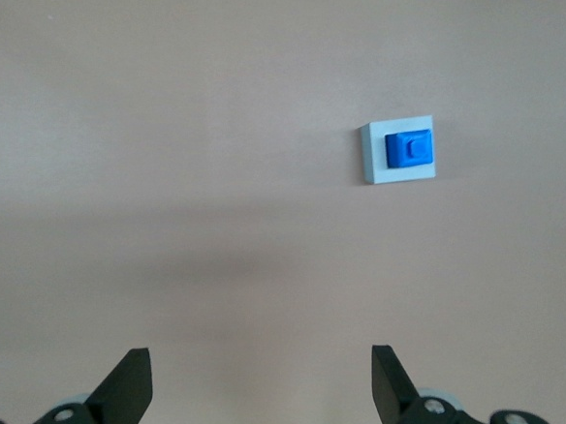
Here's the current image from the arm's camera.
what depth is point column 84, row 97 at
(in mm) Approx. 633 millimetres.
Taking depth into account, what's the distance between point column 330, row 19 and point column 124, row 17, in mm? Approx. 337 millimetres.
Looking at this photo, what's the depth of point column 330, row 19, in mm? Approx. 603 millimetres.
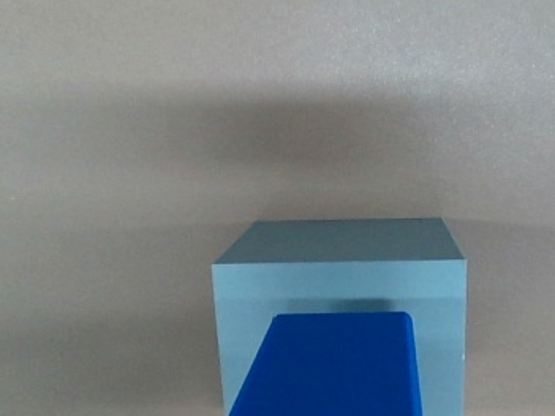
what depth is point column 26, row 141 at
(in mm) Approx. 310 millimetres.
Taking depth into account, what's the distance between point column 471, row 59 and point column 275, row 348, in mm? Approx. 167 millimetres.
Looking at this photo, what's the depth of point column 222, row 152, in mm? Approx. 296 millimetres.
